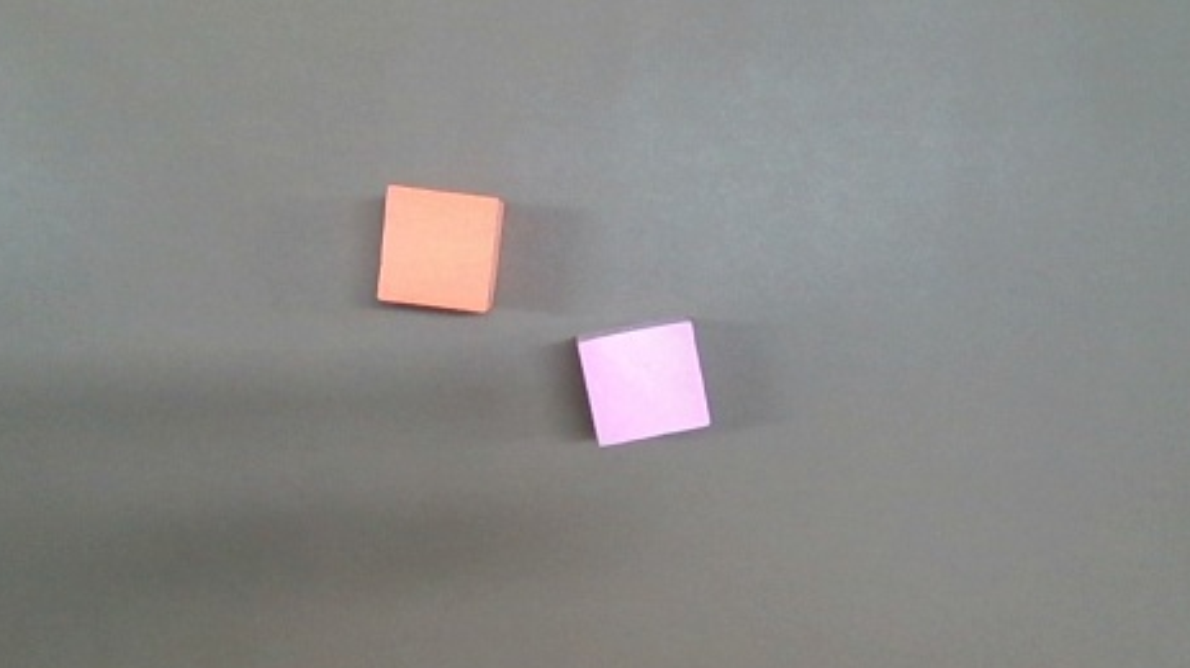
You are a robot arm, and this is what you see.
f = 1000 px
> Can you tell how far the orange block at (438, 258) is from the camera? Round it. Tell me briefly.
From where the picture was taken, the orange block at (438, 258) is about 53 centimetres away.
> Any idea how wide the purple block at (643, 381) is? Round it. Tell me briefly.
The purple block at (643, 381) measures 6 centimetres across.
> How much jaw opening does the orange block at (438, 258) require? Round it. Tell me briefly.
A gripper closing on the orange block at (438, 258) needs an opening of about 6 centimetres.
